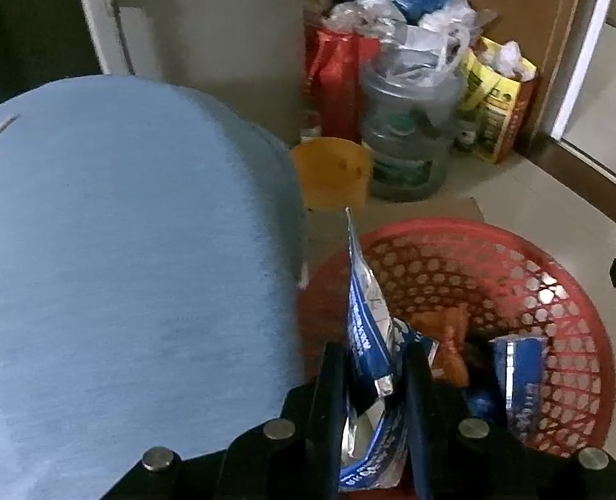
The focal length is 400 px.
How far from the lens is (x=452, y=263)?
33.3 centimetres

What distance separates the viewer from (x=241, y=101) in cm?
96.0

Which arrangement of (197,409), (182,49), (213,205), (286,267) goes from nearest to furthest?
(197,409) < (286,267) < (213,205) < (182,49)

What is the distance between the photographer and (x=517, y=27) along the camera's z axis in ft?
3.043

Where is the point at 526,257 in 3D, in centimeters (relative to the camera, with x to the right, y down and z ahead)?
(18.2, 0.6, 29.5)

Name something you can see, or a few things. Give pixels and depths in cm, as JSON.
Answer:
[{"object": "blue table", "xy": [81, 262], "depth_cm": 25.3}]

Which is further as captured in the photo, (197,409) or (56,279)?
(56,279)

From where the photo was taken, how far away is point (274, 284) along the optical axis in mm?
228

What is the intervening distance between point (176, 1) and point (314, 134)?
57.9cm

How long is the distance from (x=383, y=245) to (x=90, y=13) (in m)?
0.736

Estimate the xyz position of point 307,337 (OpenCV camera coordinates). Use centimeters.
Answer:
(-0.1, 5.8, 26.0)

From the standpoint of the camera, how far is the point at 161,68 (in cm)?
75.8

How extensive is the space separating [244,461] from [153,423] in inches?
5.63

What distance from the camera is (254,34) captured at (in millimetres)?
846

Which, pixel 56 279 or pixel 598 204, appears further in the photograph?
pixel 598 204

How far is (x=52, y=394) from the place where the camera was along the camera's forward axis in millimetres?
192

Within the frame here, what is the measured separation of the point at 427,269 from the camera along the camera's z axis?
33.9 cm

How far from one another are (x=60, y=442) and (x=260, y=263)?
16.6 cm
